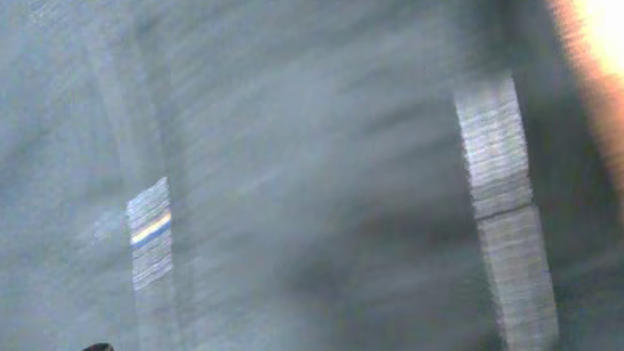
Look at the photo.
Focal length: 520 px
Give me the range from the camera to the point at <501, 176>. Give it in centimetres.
~16.1 cm
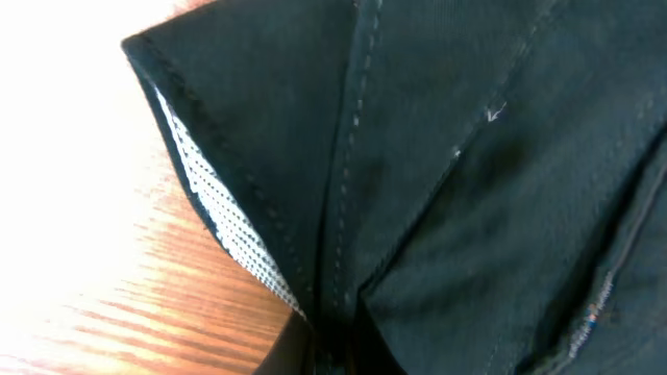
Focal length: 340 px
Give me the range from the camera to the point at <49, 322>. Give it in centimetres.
~9.2 cm
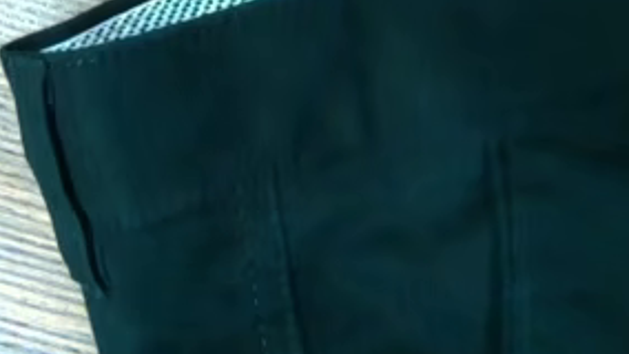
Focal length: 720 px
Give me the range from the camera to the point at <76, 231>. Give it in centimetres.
~16.5 cm
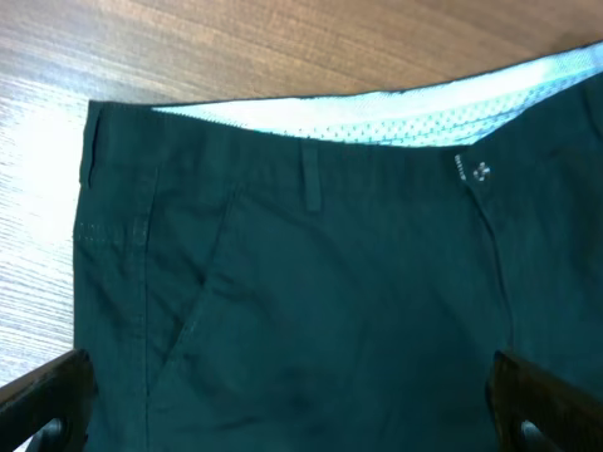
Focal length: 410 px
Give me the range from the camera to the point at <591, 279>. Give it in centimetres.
~31.9 cm
